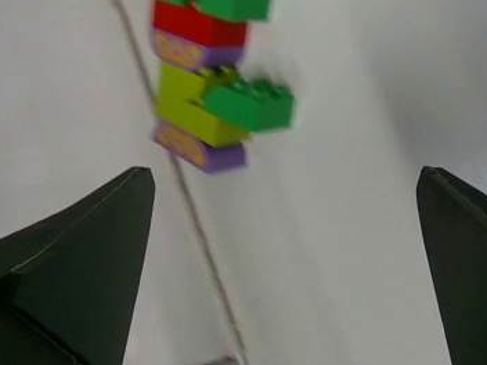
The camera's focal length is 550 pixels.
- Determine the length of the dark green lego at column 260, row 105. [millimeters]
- ~55 mm
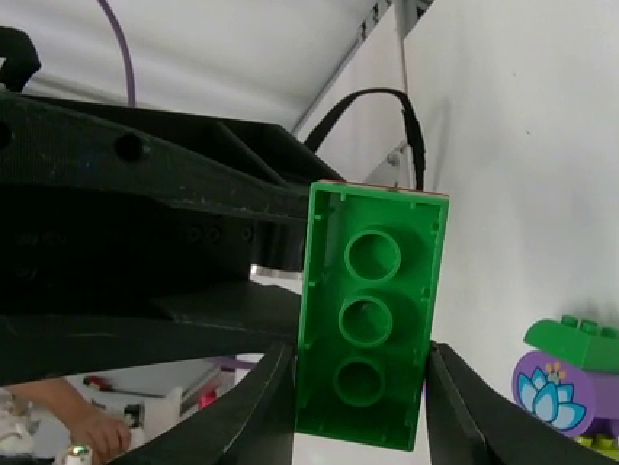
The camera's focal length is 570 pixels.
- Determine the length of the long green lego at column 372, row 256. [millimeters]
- ~63 mm
